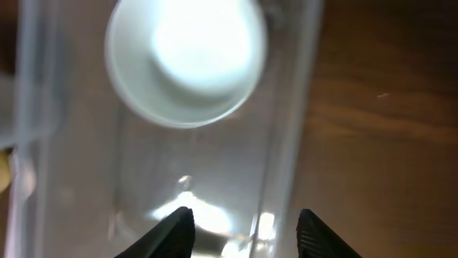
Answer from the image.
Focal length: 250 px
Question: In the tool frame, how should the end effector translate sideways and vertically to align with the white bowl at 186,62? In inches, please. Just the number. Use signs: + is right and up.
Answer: (-1.9, 1.6)

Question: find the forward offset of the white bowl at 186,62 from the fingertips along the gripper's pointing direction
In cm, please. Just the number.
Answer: 14.6

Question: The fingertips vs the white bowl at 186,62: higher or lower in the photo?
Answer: lower

